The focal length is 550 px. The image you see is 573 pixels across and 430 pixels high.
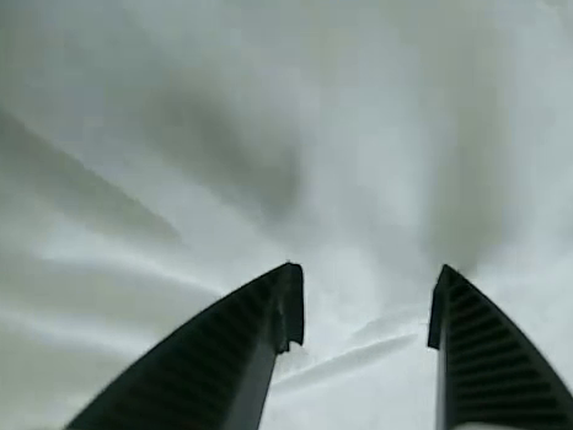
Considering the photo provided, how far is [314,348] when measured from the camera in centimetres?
17.0

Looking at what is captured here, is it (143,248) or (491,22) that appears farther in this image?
(143,248)

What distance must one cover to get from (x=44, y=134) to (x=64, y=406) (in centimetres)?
10.2

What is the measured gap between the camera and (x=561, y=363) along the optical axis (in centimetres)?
16.0

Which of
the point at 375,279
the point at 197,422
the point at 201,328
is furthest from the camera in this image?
the point at 375,279

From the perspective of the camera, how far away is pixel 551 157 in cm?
12.9

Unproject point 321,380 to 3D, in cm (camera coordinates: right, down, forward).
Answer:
(1.1, 5.2, 17.7)

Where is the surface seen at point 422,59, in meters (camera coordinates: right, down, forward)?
(0.031, -0.035, 0.122)

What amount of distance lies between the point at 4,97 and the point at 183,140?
0.148 ft

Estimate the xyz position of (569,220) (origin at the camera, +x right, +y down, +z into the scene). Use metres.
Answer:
(0.072, 0.001, 0.136)

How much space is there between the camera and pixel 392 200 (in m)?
0.141

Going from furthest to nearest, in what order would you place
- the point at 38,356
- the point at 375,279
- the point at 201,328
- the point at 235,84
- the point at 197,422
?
the point at 38,356 → the point at 375,279 → the point at 235,84 → the point at 201,328 → the point at 197,422

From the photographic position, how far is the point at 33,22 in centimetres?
13.3

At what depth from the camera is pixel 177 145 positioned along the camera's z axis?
0.143 meters

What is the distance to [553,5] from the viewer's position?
0.369ft

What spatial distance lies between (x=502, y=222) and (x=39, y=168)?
0.122 metres

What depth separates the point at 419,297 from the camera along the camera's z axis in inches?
6.11

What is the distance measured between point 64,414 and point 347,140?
0.470ft

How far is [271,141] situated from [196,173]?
2.2 cm

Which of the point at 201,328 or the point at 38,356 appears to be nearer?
the point at 201,328

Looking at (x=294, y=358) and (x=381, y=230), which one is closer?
(x=381, y=230)

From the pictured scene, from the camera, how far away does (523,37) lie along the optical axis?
0.383 ft

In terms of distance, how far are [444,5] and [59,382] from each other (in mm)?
167
